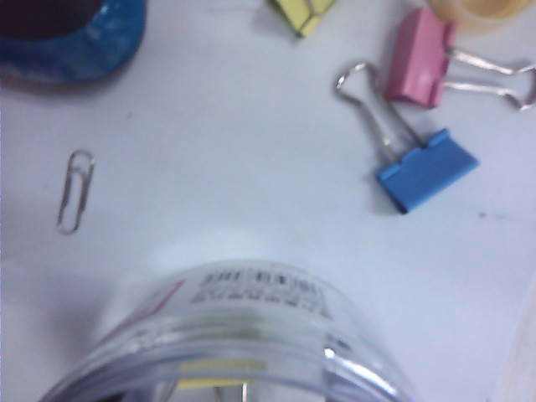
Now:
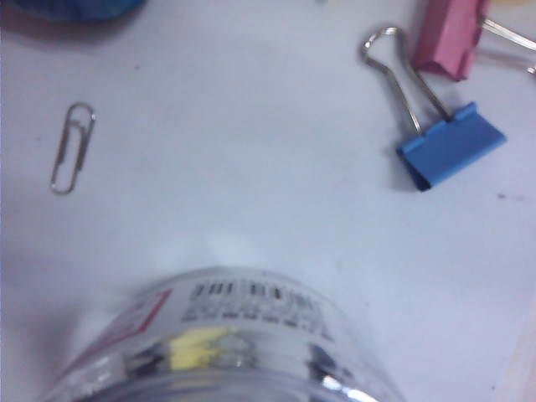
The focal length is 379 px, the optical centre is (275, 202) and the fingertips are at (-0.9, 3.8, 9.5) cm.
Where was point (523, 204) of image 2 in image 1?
[504, 221]
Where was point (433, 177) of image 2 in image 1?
[411, 202]
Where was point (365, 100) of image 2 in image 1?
[342, 132]
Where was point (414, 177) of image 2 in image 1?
[394, 202]
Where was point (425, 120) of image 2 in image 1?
[400, 147]
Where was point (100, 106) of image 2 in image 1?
[98, 151]
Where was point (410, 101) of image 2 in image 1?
[385, 131]
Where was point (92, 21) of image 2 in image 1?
[85, 79]
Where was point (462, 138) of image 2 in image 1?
[437, 163]
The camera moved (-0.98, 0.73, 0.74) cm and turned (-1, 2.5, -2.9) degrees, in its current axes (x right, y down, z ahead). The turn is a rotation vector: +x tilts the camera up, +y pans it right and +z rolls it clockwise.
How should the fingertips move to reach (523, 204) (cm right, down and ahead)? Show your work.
Match in image 1: (504, 221)
Lens distortion: small
Corrected for the turn = (504, 221) rotated by (1, -2.5, 2.9) degrees = (481, 225)
Shift in x = 481 − 523 = -42 px
Pixels from centre = 481 − 275 = 206 px
Depth = (focal length × move right − pixels from centre × move ahead) / shift = (379 × (-0.98) − 206 × 0.74) / (-42) = (-371.42 − 152.44) / (-42) = -523.86 / (-42) = 12.5 cm
Right of the camera = (x − centre x) × depth / focal length = (523 − 275) × 12.5 / 379 = 8.2 cm
Down from the camera = (y − centre y) × depth / focal length = (204 − 202) × 12.5 / 379 = 0.1 cm
From the fingertips = (right, down, depth) − fingertips = (8.2, 0.1, 12.5) − (-0.9, 3.8, 9.5) = (9.1, -3.7, 3.0) cm
Would closing now pinch that exact spot? no
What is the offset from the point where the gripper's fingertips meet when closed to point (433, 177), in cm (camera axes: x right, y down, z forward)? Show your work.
Match in image 1: (411, 202)
Lens distortion: small
Corrected for the turn = (411, 202) rotated by (1, -2.5, 2.9) degrees = (393, 202)
Shift in x = 393 − 433 = -40 px
Pixels from centre = 393 − 275 = 118 px
Depth = (focal length × move right − pixels from centre × move ahead) / shift = (379 × (-0.98) − 118 × 0.74) / (-40) = (-371.42 − 87.32) / (-40) = -458.74 / (-40) = 11.5 cm
Right of the camera = (x − centre x) × depth / focal length = (433 − 275) × 11.5 / 379 = 4.8 cm
Down from the camera = (y − centre y) × depth / focal length = (177 − 202) × 11.5 / 379 = -0.8 cm
From the fingertips = (right, down, depth) − fingertips = (4.8, -0.8, 11.5) − (-0.9, 3.8, 9.5) = (5.7, -4.6, 2.0) cm
Would closing now pinch that exact spot? no
